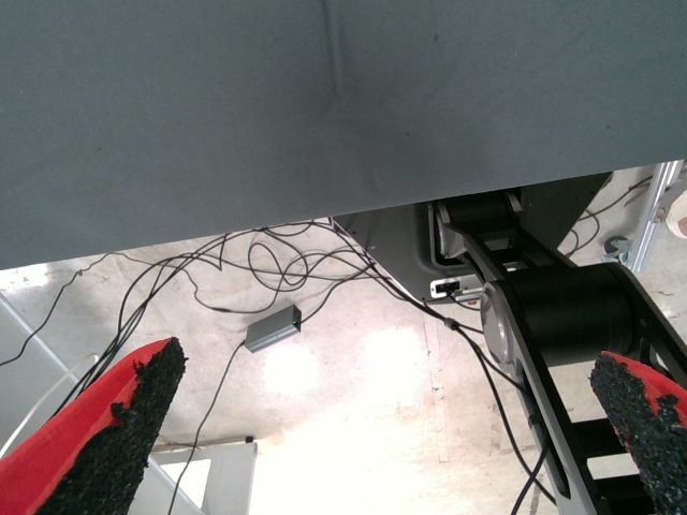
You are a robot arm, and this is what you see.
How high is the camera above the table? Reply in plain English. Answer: The camera is 20.4 centimeters above the table.
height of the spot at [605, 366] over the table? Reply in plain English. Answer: Relative to the table, the height of the spot at [605, 366] is 14.8 centimeters.
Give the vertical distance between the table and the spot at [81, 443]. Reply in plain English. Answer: The spot at [81, 443] is 16.9 centimeters above the table.
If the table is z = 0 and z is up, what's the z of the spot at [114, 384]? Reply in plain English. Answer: Measured up from the table, the spot at [114, 384] is at 15.7 centimeters.
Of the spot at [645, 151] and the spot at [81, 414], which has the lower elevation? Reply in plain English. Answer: Of the spot at [645, 151] and the spot at [81, 414], the spot at [645, 151] is lower.
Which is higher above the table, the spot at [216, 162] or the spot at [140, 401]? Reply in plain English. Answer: The one that's higher is the spot at [140, 401].
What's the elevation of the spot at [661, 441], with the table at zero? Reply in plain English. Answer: Relative to the table, the height of the spot at [661, 441] is 16.8 centimeters.
